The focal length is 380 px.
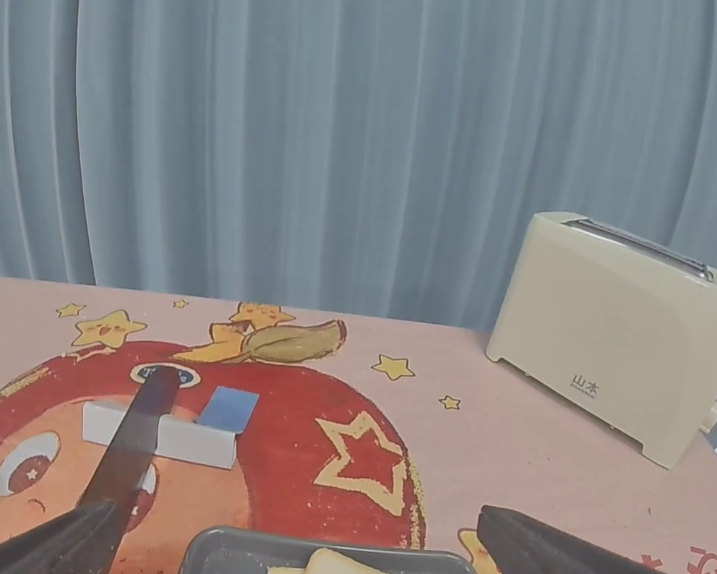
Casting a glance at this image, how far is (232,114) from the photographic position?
2.620ft

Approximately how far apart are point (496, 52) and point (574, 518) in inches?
34.76

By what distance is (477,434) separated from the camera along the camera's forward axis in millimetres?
288

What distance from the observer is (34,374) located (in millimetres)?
261

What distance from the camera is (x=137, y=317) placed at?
382 millimetres

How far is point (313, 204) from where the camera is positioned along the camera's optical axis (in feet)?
2.897

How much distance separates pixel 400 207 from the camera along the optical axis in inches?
34.71

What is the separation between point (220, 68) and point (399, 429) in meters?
0.859

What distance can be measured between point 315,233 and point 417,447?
70.5 cm

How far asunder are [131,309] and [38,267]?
89.5 centimetres

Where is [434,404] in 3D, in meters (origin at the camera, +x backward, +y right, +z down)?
(-0.318, 0.067, 0.101)

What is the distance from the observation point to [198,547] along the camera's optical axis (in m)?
0.156

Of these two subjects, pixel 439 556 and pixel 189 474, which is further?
pixel 189 474

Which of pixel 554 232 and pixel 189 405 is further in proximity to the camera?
pixel 554 232

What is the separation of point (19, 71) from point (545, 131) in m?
1.365

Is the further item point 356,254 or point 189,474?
point 356,254

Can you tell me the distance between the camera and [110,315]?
0.375 meters

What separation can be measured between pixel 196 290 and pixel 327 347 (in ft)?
2.403

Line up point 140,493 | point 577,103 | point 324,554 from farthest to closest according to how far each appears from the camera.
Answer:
point 577,103, point 140,493, point 324,554

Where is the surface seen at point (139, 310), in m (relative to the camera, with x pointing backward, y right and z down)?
(-0.395, -0.257, 0.024)

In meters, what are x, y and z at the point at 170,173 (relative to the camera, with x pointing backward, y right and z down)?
(-0.849, -0.459, -0.292)

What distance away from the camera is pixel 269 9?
71.4 centimetres

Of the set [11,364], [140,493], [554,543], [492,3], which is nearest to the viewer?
[554,543]
